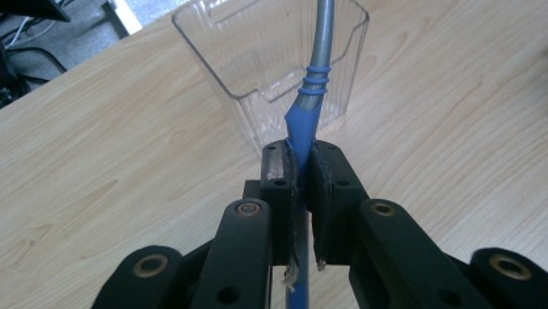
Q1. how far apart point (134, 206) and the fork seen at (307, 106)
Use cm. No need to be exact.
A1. 23 cm

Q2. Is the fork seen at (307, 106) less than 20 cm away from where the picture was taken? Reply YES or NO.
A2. YES

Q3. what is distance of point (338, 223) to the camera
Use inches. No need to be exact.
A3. 3 in

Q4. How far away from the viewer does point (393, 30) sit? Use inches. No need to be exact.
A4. 13 in

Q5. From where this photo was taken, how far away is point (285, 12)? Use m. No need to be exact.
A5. 0.26 m

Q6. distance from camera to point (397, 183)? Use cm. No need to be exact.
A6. 24 cm

